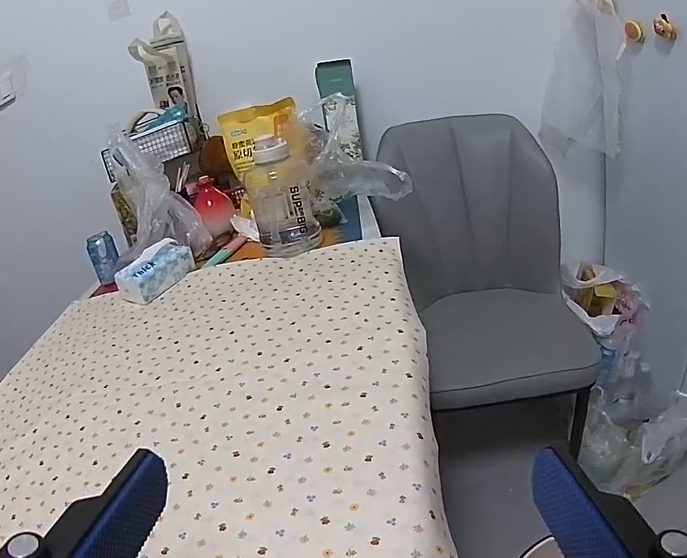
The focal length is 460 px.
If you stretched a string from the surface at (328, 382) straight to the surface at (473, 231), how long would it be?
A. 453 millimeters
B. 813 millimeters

B.

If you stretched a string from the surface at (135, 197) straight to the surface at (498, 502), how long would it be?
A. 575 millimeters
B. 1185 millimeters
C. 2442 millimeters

B.

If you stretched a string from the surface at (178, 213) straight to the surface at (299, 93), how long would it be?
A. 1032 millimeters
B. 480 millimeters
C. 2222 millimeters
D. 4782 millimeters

B.

